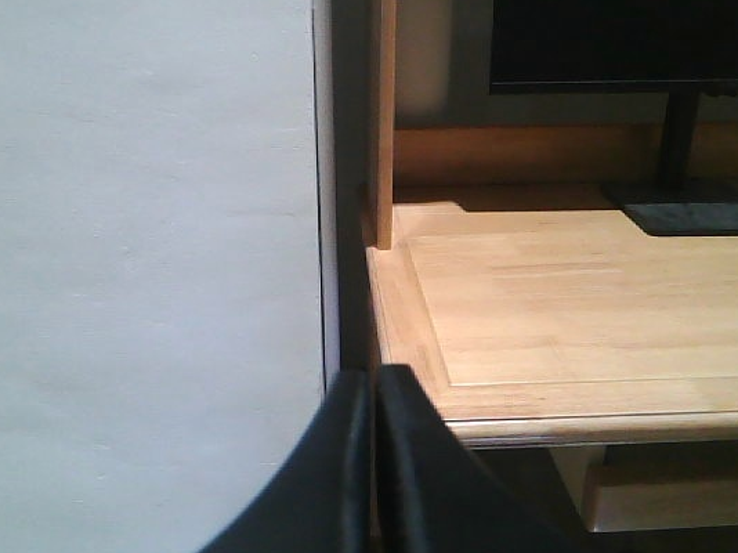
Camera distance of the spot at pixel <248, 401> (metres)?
0.817 metres
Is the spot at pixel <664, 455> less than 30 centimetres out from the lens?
no
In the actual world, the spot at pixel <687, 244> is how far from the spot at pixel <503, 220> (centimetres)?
20.1 centimetres
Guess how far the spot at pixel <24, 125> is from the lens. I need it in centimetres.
66.4 centimetres
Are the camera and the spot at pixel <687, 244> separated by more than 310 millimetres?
yes
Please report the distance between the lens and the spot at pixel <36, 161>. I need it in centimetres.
68.0 centimetres
